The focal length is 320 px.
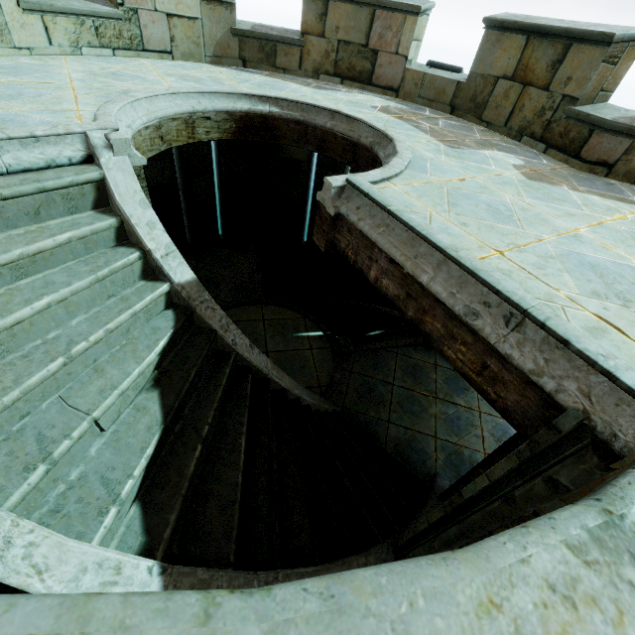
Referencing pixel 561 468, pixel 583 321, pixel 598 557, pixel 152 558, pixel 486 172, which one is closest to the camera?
pixel 598 557

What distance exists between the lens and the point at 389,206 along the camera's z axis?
2520mm

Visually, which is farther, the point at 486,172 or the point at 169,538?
the point at 486,172

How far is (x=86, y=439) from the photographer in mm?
2426

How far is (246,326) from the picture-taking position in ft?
24.7

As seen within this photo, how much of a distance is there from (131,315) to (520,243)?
134 inches

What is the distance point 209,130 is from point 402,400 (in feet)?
19.9

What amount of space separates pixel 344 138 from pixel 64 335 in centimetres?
456

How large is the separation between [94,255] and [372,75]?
6.83 meters

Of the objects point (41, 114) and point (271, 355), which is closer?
point (41, 114)

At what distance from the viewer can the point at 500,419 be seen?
667 cm

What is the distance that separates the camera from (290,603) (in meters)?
0.75

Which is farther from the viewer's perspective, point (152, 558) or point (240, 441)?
point (240, 441)

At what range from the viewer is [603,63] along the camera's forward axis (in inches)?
165

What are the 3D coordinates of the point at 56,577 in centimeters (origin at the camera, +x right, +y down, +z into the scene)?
(-153, 153, 186)

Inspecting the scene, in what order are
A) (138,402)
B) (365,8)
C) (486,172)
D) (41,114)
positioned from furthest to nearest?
1. (365,8)
2. (486,172)
3. (41,114)
4. (138,402)

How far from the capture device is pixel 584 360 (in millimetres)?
1590

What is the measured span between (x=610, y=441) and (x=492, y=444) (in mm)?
5508

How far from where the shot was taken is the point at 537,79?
4953 mm

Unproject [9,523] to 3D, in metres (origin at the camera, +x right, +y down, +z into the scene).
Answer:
(-1.79, 1.20, 1.85)

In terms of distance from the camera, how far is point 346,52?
6703 millimetres

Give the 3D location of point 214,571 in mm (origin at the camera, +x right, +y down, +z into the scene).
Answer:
(-772, 1906, 2387)

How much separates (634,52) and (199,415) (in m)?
7.06
